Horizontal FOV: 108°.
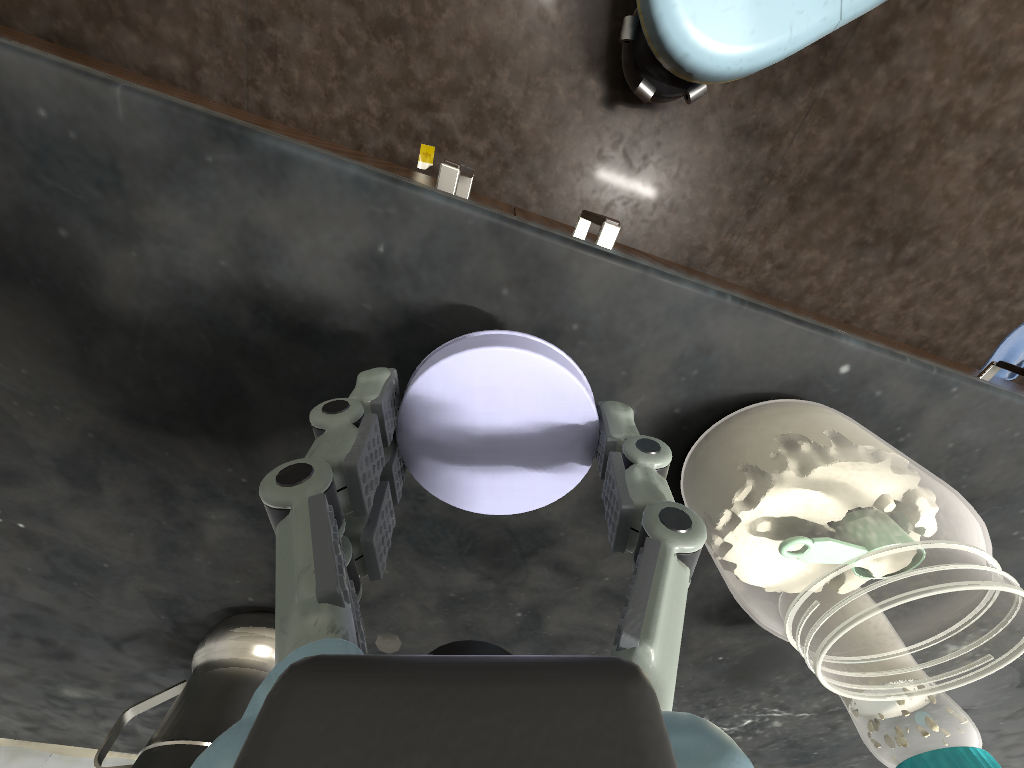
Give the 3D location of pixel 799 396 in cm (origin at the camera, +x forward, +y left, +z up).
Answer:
(19.6, -15.0, -0.7)

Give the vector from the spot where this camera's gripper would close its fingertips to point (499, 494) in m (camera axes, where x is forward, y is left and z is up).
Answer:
(0.005, 0.000, -0.027)

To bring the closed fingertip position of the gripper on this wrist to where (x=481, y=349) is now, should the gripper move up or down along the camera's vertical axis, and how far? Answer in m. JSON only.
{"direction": "up", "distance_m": 0.028}

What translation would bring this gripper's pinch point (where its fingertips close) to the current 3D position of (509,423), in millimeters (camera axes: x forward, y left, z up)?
(-10, -4, 3)

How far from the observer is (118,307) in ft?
0.571

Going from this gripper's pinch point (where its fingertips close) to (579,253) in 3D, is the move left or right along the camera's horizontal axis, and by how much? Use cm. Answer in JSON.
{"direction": "right", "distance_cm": 3.4}

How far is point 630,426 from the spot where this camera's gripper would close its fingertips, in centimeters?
4.8

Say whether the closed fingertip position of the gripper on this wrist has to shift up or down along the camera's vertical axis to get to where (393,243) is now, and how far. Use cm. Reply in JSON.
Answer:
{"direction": "up", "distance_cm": 7.7}

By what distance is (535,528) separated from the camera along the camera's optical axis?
241 millimetres

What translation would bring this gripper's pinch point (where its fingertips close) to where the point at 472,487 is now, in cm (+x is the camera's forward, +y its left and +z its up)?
(0.3, 1.1, -2.4)

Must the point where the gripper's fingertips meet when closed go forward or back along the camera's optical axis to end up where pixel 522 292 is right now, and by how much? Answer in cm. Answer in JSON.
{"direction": "forward", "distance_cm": 2.6}

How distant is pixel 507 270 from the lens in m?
0.166

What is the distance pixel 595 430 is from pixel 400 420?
70mm

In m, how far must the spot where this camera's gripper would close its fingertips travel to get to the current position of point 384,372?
0.047

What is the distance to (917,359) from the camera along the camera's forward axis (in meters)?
0.190

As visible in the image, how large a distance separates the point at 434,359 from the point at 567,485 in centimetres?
7.1

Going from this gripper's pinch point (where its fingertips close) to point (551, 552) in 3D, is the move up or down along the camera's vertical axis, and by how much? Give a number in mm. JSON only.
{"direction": "down", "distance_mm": 96}

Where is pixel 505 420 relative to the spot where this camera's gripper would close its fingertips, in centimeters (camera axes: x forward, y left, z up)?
(-1.1, -0.3, 0.4)

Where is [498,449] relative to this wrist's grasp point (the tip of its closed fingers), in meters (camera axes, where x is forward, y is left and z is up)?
(-0.005, 0.000, -0.007)

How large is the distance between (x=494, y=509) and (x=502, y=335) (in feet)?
0.236
